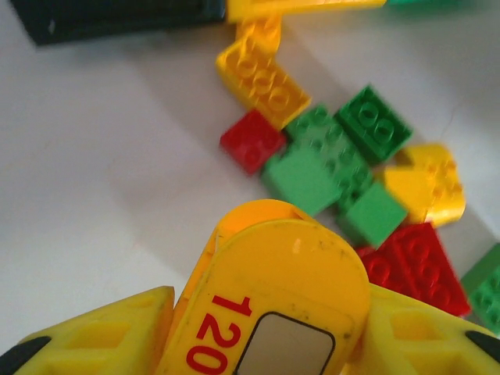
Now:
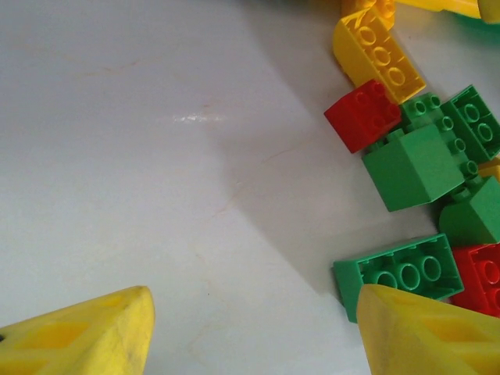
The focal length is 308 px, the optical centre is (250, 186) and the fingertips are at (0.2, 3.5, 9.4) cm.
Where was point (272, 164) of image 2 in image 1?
[174, 203]
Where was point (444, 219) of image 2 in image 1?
[340, 225]
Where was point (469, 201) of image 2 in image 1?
[347, 213]
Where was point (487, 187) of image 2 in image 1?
[368, 195]
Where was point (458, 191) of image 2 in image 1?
[344, 200]
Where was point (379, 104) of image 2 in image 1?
[258, 133]
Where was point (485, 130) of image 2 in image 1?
[384, 130]
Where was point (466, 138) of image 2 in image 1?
[359, 143]
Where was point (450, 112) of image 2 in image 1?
[341, 120]
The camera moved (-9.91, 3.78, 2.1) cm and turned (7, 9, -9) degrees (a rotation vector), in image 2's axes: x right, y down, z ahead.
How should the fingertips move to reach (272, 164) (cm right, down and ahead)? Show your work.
Same point in image 1: (174, 203)
Lens distortion: small
With the camera's turn undone = (174, 203) rotated by (-7, -9, 9) degrees = (114, 226)
Shift in x = 114 - 272 = -158 px
Pixels from centre = 114 - 250 = -136 px
Depth = (focal length * move right - pixels from centre * move ahead) / shift = (308 * (-9.91) - (-136) * 2.1) / (-158) = (-3052.28 - (-285.6)) / (-158) = -2766.68 / (-158) = 17.5 cm
Right of the camera = (x - centre x) * depth / focal length = (272 - 250) * 17.5 / 308 = 1.2 cm
Down from the camera = (y - centre y) * depth / focal length = (164 - 186) * 17.5 / 308 = -1.2 cm
Offset = (right, down, depth) - fingertips = (1.2, -1.2, 17.5) - (0.2, 3.5, 9.4) = (1.0, -4.7, 8.1) cm
Between the fingers? no
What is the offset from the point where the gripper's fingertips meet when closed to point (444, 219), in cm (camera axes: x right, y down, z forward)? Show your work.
Same point in image 1: (340, 225)
Lens distortion: small
With the camera's turn undone = (340, 225) rotated by (-7, -9, 9) degrees = (281, 272)
Shift in x = 281 - 444 = -163 px
Pixels from centre = 281 - 250 = 31 px
Depth = (focal length * move right - pixels from centre * move ahead) / shift = (308 * (-9.91) - 31 * 2.1) / (-163) = (-3052.28 - 65.1) / (-163) = -3117.38 / (-163) = 19.1 cm
Right of the camera ≈ 12.2 cm
Down from the camera ≈ 2.1 cm
Offset = (right, down, depth) - fingertips = (12.2, 2.1, 19.1) - (0.2, 3.5, 9.4) = (12.0, -1.4, 9.7) cm
Between the fingers? no
